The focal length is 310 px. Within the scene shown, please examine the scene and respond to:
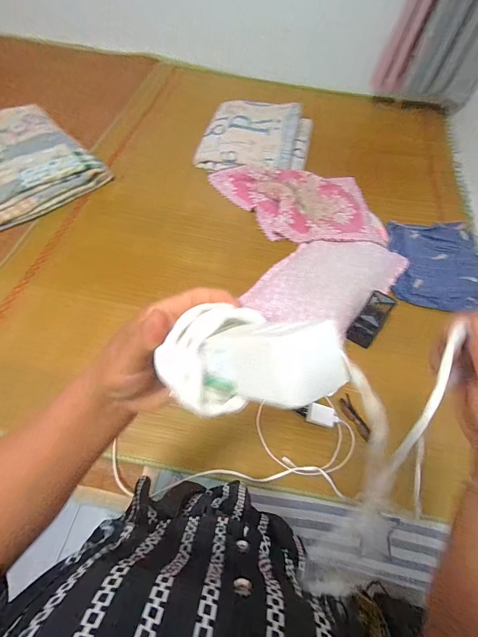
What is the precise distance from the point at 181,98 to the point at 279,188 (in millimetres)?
853

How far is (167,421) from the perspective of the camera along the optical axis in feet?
2.333

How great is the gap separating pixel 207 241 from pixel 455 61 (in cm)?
137.0

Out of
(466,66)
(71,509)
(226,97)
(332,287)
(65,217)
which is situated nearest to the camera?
(71,509)

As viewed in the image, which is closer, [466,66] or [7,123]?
[7,123]

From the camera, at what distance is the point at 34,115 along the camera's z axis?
4.067 feet

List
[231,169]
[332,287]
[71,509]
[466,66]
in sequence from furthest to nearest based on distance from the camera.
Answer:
[466,66] > [231,169] > [332,287] > [71,509]

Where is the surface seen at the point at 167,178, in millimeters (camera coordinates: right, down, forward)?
(-275, -538, 1211)

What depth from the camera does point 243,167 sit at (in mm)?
1203

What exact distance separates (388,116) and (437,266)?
94.7cm

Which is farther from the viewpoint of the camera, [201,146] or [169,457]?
[201,146]

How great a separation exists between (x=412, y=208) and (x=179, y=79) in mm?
1336

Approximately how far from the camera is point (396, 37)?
1.355 metres

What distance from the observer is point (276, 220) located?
3.614 ft

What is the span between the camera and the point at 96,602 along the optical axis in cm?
19.3

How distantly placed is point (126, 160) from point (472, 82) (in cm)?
151.3

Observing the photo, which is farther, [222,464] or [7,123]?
[7,123]

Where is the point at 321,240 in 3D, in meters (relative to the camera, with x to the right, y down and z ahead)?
(0.273, -0.258, 1.040)

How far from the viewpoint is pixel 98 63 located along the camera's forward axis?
1571 mm

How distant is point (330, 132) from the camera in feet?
5.057

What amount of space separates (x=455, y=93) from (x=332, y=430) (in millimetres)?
1624

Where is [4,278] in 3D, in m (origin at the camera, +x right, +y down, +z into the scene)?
(-0.680, -0.116, 0.909)

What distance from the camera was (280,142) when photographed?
4.140 feet
